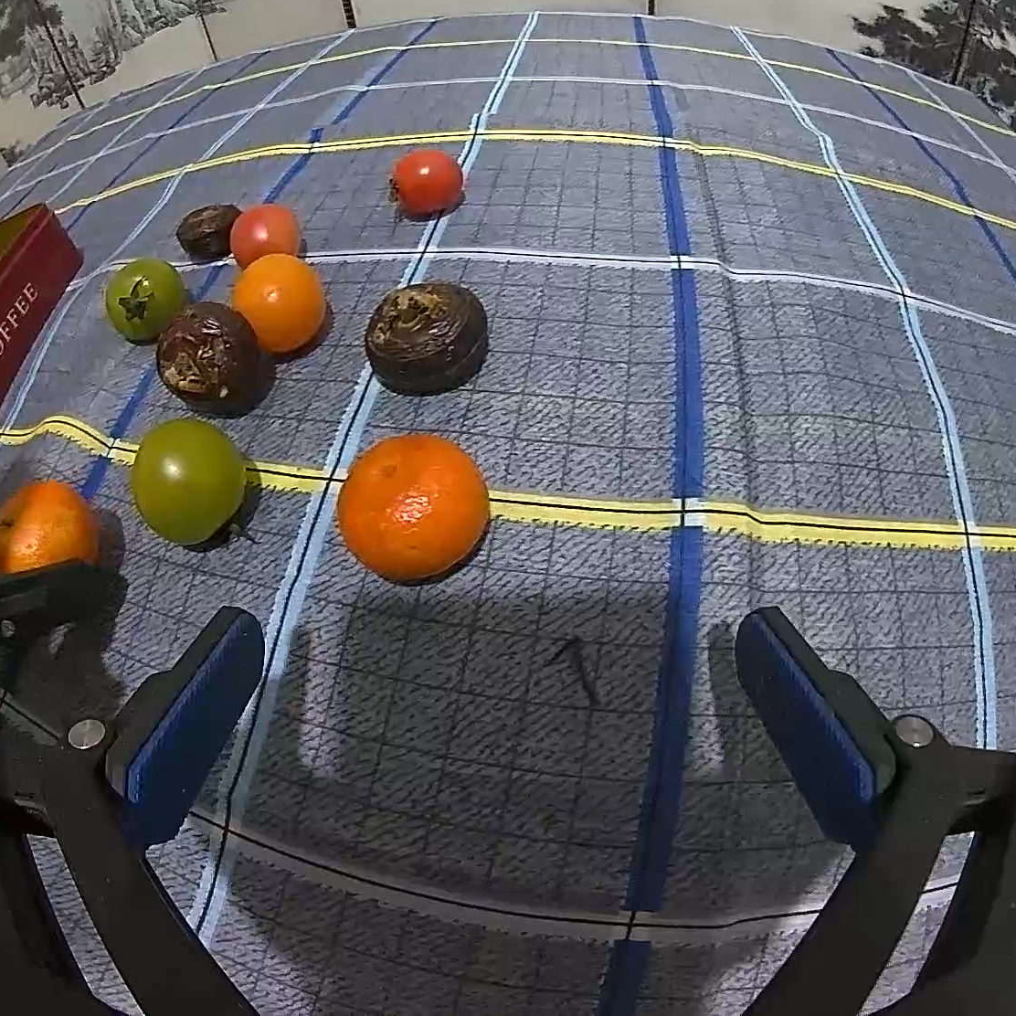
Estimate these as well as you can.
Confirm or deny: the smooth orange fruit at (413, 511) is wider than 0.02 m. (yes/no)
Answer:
yes
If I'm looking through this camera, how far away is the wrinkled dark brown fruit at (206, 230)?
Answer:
around 0.226 m
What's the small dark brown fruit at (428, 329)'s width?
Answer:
around 0.039 m
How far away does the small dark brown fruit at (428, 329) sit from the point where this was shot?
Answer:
around 0.164 m
